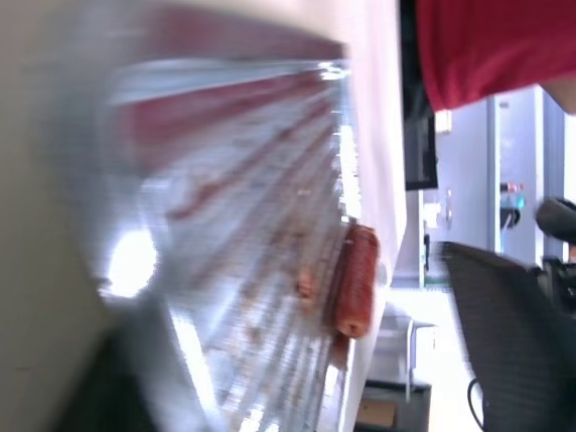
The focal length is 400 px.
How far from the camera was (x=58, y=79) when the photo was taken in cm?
6.6

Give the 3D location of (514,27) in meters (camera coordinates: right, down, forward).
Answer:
(0.354, -0.296, 0.616)

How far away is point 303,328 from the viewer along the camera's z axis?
167 millimetres

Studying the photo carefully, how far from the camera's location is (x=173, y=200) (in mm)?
95

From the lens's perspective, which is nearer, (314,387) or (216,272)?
(216,272)

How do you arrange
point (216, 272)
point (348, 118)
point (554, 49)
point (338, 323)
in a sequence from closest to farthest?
point (216, 272)
point (338, 323)
point (348, 118)
point (554, 49)

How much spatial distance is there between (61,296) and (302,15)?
158 mm

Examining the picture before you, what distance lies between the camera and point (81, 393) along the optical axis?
2.73 inches

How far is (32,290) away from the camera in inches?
2.46

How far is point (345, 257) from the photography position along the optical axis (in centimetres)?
23.4

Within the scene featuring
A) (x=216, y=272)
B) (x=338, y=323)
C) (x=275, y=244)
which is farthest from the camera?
(x=338, y=323)

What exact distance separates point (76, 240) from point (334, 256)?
0.163 meters

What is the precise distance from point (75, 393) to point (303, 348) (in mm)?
110

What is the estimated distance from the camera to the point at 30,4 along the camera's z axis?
2.52 inches

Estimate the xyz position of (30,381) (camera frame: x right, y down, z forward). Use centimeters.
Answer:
(-4.0, 2.6, 6.2)

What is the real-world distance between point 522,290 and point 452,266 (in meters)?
0.019

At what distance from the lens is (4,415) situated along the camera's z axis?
58mm

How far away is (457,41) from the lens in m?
0.656

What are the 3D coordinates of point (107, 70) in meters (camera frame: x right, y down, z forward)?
(-0.034, -0.027, 0.076)

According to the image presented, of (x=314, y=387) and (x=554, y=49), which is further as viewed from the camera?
(x=554, y=49)

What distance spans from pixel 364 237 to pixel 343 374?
8.2 cm

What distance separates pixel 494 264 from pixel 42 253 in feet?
0.271

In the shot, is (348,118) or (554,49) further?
(554,49)
